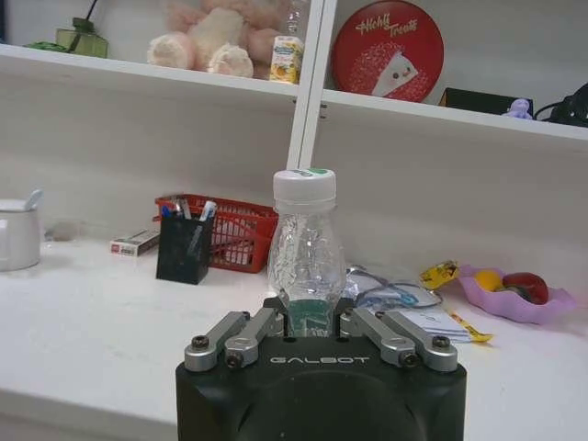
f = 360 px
The camera sees the spot at pixel (40, 287) at a depth of 19.8 inches.
From the viewpoint of this photo, the spot at pixel (382, 95) is 27.9 inches away.
The spot at pixel (550, 278) is at a depth of 31.7 inches.
